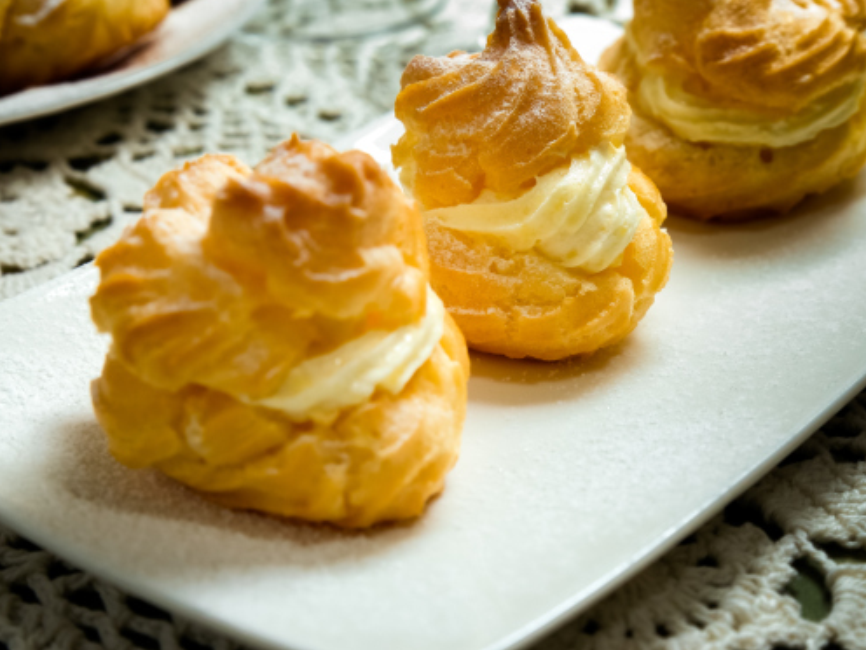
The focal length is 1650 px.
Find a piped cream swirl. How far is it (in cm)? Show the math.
Pixel: (561, 212)
Edge pixels: (430, 217), (638, 203)
Span in pixels = sqrt((638 - 430)**2 + (217 - 203)**2) = 208 px
True span ~ 4.1 cm
Distance from the camera = focal length * true span / span in pixels = 1650 * 4.1 / 208 = 32.5 cm
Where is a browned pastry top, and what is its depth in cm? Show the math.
Pixel: (261, 269)
Edge pixels: (93, 318), (418, 217)
Span in pixels = sqrt((418 - 93)**2 + (318 - 217)**2) = 340 px
True span ~ 5.8 cm
Distance from the camera = focal length * true span / span in pixels = 1650 * 5.8 / 340 = 28.1 cm
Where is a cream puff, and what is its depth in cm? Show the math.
Pixel: (283, 341)
Edge pixels: (158, 184), (423, 509)
Span in pixels = sqrt((423 - 158)**2 + (509 - 184)**2) = 419 px
True span ~ 7.2 cm
Distance from the camera = focal length * true span / span in pixels = 1650 * 7.2 / 419 = 28.4 cm
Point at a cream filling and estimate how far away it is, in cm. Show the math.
Pixel: (744, 121)
Edge pixels: (643, 110), (849, 117)
Span in pixels = sqrt((849 - 643)**2 + (117 - 110)**2) = 206 px
True span ~ 4.7 cm
Distance from the camera = focal length * true span / span in pixels = 1650 * 4.7 / 206 = 37.6 cm
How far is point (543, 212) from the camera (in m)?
0.32
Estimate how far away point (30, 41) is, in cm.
43.2
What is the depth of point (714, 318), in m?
0.34
